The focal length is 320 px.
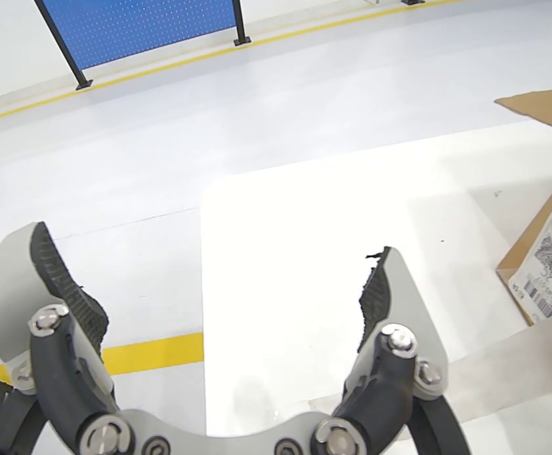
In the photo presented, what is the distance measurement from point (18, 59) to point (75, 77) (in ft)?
1.507

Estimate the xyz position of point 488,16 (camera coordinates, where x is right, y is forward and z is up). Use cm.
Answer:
(154.3, 245.7, 153.5)

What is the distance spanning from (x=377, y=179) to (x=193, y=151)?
4.432 ft

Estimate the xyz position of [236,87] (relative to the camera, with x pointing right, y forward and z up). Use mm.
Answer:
(-260, 2096, 938)

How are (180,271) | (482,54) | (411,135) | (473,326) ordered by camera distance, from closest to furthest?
(473,326) → (180,271) → (411,135) → (482,54)

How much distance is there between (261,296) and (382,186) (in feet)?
0.834

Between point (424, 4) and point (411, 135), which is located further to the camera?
point (424, 4)

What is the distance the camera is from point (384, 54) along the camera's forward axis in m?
2.180

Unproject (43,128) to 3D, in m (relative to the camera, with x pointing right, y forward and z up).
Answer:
(-1.704, 2.046, 0.747)

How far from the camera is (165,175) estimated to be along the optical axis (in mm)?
1561

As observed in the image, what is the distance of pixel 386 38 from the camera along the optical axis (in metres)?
2.340

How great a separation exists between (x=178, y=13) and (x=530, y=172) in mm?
2675

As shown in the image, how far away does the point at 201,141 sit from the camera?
5.656ft

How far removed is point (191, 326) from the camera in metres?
1.036

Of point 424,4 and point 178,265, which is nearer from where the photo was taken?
point 178,265

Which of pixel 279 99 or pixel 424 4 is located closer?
pixel 279 99

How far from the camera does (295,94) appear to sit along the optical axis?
1956 mm

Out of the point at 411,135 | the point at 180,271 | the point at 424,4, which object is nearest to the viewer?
the point at 180,271

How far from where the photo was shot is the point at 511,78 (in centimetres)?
187.3

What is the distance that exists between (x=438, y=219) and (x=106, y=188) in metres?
1.549

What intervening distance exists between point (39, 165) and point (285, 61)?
5.930 ft

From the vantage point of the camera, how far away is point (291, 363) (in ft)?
1.119

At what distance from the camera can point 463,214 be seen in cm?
47.3
